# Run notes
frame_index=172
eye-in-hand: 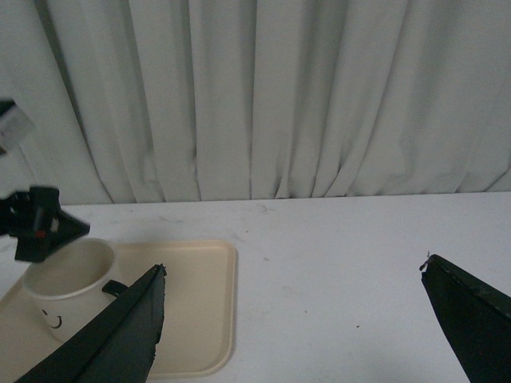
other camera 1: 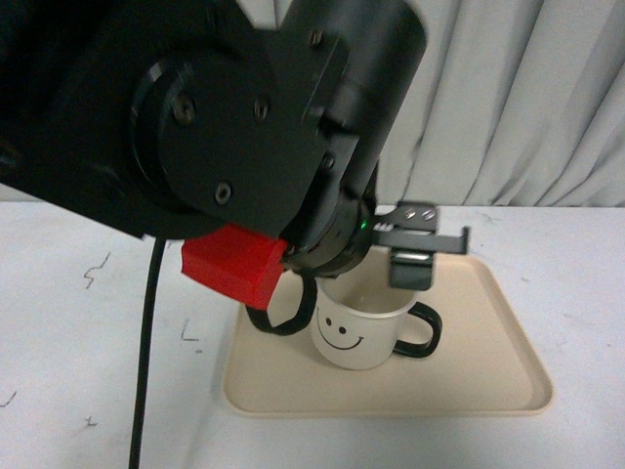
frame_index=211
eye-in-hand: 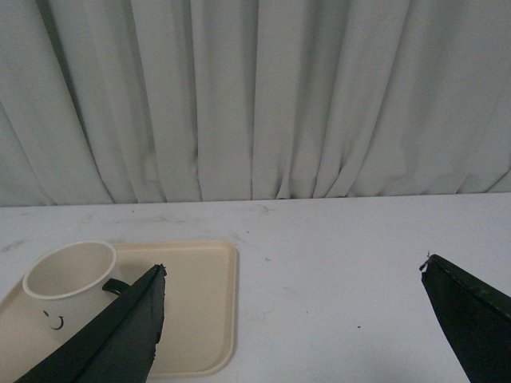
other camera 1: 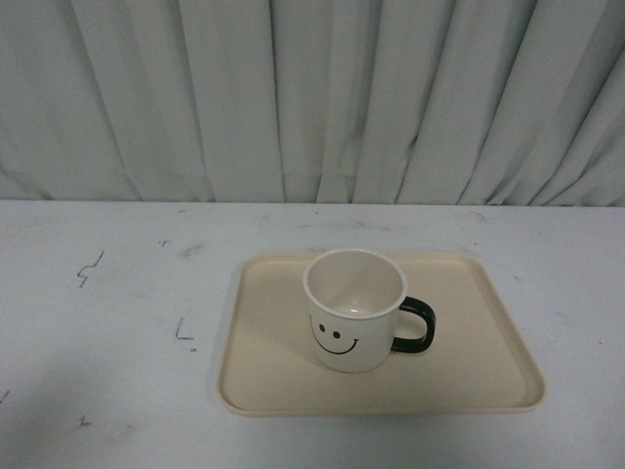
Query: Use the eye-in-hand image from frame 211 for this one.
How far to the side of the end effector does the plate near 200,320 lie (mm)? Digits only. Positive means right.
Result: -77
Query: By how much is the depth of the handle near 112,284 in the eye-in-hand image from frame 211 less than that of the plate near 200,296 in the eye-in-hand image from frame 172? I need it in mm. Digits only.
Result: 87
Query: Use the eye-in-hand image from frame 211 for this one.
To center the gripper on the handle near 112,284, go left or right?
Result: left
